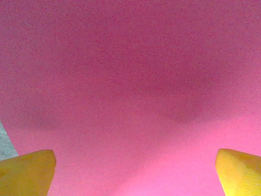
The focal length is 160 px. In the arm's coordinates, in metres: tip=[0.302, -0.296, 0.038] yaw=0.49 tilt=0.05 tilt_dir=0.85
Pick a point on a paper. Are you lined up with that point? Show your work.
Paper: pixel (131, 81)
Spot straight below the gripper: (133, 135)
Offset right in the image ≈ -0.001 m
Offset up in the image ≈ 0.040 m
Image right, in the arm's axes = (cos(yaw), sin(yaw)) = (cos(0.49), sin(0.49)) = (0.882, 0.471)
Image up, in the arm's axes = (-sin(yaw), cos(yaw)) = (-0.471, 0.882)
Move = offset right × image right + offset up × image up = -0.001 × (0.882, 0.471) + 0.040 × (-0.471, 0.882) = (-0.020, 0.035) m
Goal = tip + move = (0.302, -0.296) + (-0.020, 0.035) = (0.282, -0.261) m
Distance to move = √((-0.020)² + 0.035²) = 0.040 m
Lined up (within 0.02 m)? 0.040 ≥ 0.02, so no
